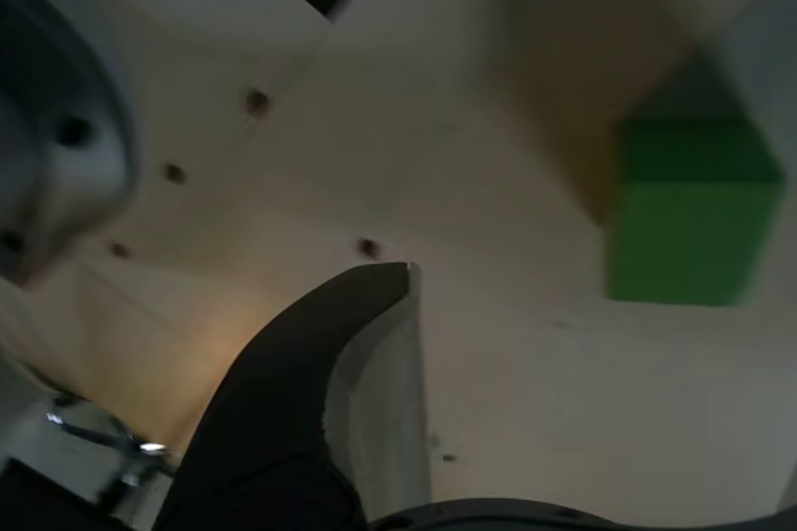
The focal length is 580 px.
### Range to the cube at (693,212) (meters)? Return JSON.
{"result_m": 0.152}

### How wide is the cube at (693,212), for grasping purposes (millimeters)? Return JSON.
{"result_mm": 39}

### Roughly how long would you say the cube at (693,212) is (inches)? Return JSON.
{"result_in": 2.2}

